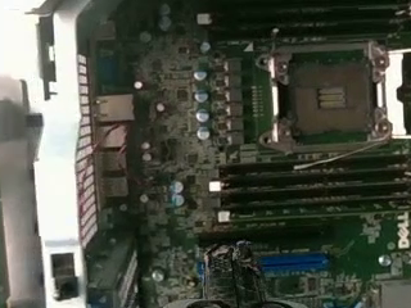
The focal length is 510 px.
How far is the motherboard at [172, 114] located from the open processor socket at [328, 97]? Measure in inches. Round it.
My estimate is 4 inches.
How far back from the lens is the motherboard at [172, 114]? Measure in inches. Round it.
The camera is 14 inches from the motherboard at [172, 114].
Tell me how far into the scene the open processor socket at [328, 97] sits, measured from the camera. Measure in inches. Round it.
I'd estimate 14 inches.
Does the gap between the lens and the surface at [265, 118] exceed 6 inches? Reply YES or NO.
YES.
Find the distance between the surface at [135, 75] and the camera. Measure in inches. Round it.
That's 14 inches.
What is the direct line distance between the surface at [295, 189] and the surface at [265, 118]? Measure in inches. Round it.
roughly 2 inches
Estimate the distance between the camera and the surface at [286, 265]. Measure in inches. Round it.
It's roughly 14 inches from the lens.
